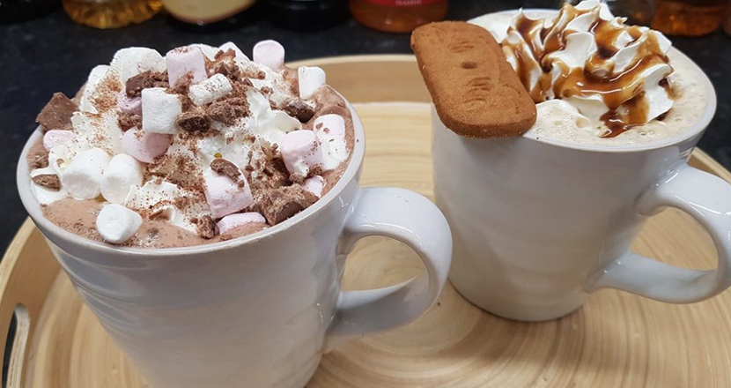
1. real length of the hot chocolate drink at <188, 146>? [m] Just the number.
0.087
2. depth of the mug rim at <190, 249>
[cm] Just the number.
21.8
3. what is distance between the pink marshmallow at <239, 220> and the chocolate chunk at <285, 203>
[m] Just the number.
0.013
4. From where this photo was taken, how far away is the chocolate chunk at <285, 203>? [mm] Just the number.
227
